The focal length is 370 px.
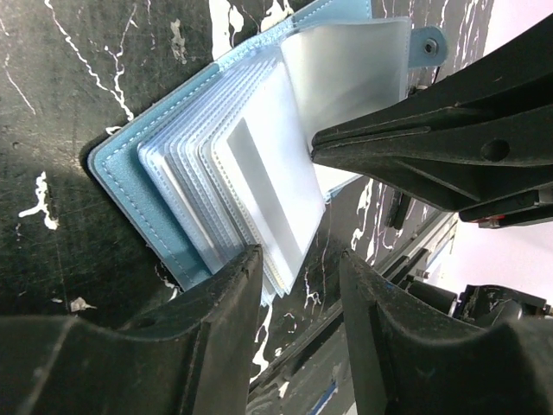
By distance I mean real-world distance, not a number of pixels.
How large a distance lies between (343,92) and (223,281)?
0.350 feet

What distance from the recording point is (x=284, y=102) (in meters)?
0.15

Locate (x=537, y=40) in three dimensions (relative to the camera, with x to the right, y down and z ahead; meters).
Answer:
(0.090, -0.057, 0.120)

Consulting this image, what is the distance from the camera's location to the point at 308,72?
0.16m

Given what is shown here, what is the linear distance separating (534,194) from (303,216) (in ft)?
0.33

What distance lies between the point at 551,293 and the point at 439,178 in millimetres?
585

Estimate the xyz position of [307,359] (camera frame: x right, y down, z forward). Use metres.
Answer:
(0.024, 0.116, 0.283)

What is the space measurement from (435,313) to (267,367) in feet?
0.55

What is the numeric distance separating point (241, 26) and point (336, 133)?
59 millimetres

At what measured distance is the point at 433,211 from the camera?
1.665 ft

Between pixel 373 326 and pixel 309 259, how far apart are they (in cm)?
16.2

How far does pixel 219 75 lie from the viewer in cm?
13.7

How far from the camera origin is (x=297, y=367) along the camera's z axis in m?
0.27

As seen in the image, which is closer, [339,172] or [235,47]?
[235,47]

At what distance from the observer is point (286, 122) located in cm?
15.8

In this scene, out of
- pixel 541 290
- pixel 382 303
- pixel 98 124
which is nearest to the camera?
pixel 382 303

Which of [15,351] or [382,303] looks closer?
[15,351]

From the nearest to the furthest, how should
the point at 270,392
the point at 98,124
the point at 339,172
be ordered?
the point at 98,124, the point at 339,172, the point at 270,392

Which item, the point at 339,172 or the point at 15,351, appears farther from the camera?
the point at 339,172

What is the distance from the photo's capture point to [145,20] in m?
0.12

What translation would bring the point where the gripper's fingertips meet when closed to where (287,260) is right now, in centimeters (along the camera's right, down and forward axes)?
(-0.4, 0.5, 2.2)

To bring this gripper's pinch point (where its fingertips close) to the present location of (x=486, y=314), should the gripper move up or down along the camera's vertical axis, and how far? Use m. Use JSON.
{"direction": "down", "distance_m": 0.089}

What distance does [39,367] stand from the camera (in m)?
0.03

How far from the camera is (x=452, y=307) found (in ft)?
1.27

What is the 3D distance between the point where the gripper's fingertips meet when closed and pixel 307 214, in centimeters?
4.0

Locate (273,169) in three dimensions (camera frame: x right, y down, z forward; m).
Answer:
(-0.001, -0.015, 0.151)

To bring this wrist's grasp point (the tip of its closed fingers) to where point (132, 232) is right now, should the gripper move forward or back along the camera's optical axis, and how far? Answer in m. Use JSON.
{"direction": "back", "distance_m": 0.020}
